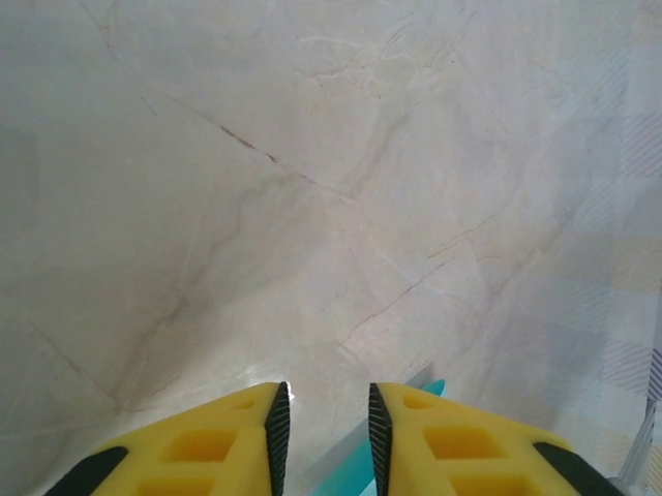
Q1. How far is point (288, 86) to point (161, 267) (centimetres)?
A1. 5.7 cm.

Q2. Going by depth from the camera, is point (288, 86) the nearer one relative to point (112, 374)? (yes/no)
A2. No.

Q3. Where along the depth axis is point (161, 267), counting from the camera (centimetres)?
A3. 9.2 cm.

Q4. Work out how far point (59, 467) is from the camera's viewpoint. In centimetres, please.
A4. 8.3 cm.

